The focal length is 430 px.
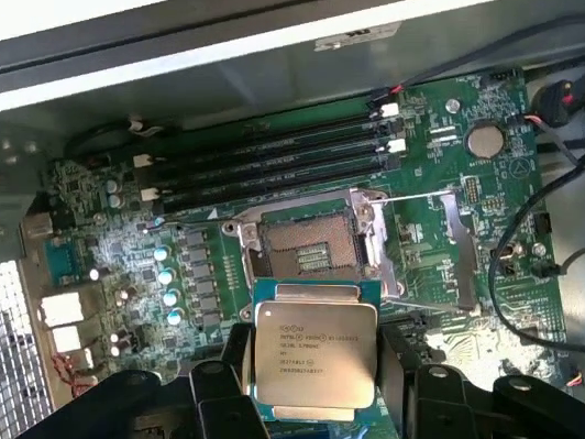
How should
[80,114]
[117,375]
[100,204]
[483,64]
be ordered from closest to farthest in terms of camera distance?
[117,375] → [80,114] → [483,64] → [100,204]

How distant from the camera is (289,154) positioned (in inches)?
10.56

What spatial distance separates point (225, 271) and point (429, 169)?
14.2cm

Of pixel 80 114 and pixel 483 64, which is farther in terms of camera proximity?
pixel 483 64

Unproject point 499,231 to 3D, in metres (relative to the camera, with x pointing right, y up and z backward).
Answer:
(0.127, -0.007, -0.268)

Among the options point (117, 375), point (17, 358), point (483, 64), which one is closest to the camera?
point (117, 375)

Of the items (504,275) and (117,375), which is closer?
(117,375)

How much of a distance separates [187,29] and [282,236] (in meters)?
0.166

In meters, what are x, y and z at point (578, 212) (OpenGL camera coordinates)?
(0.184, 0.004, -0.280)

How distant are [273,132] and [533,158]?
0.523 feet

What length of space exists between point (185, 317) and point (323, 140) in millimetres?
144

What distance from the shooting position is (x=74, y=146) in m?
0.226

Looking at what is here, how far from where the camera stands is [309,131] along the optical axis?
0.264 m

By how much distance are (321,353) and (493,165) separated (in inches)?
7.32

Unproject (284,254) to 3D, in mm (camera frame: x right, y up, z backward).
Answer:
(-5, -22, -269)

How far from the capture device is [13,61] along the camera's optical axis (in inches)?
4.61

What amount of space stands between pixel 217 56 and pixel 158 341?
22.0cm

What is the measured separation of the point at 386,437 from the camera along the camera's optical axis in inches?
11.04

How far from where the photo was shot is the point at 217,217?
0.276 m

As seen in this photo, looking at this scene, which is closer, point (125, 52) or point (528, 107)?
point (125, 52)

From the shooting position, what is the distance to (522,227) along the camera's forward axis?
0.877ft

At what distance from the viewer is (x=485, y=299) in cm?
27.1

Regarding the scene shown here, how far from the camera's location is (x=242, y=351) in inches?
4.88
